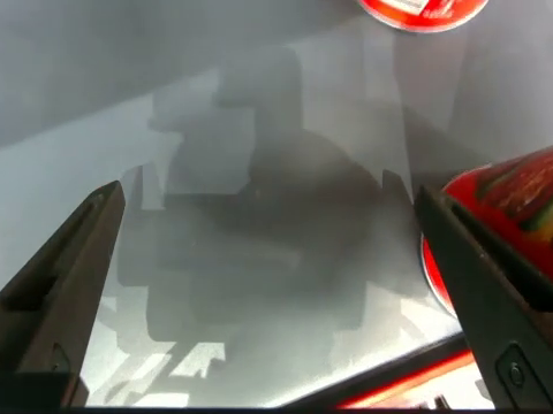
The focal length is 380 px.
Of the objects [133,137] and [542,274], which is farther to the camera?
[133,137]

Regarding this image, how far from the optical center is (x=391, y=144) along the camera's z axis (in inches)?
6.16

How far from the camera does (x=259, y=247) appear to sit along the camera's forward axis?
147 mm

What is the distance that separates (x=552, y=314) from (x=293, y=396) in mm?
92

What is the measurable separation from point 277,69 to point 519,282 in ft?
0.377

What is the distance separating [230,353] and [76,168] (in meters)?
0.096

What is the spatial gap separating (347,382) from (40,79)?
17.4cm

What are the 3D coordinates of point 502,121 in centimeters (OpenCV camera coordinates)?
(9.1, -3.5, 16.0)

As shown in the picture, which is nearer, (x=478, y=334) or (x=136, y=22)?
(x=478, y=334)

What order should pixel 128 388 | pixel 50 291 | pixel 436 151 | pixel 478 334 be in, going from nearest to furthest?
pixel 50 291 < pixel 478 334 < pixel 128 388 < pixel 436 151

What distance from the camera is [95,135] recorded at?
14.9 centimetres

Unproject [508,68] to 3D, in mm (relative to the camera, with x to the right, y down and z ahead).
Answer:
(95, -57, 164)

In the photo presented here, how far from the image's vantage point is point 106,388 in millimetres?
135

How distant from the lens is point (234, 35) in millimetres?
159

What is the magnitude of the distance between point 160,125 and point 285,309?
0.089m

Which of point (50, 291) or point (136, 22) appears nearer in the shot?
point (50, 291)

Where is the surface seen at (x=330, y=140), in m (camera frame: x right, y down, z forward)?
(0.021, -0.027, 0.155)

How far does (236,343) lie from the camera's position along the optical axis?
0.140 meters

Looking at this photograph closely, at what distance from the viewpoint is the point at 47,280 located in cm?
8.2

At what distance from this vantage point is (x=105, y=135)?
0.488 ft

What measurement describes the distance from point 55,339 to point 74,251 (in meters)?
0.022

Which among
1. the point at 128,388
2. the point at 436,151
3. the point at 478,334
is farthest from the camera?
the point at 436,151

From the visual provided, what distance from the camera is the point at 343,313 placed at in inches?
5.72
